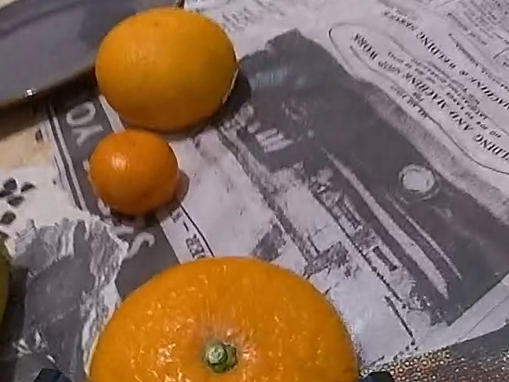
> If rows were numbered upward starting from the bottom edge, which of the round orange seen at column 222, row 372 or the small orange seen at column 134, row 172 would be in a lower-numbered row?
The round orange
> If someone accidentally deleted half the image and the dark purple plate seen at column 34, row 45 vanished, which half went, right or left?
Left
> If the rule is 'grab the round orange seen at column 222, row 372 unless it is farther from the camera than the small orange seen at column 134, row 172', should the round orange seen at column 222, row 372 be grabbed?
Yes
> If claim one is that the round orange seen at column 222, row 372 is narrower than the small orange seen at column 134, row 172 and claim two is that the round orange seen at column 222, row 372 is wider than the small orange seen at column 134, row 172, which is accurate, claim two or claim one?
Claim two
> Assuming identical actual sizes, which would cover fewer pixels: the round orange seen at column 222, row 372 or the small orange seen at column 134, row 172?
The small orange
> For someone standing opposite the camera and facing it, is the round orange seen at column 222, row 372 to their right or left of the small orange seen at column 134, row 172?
Left
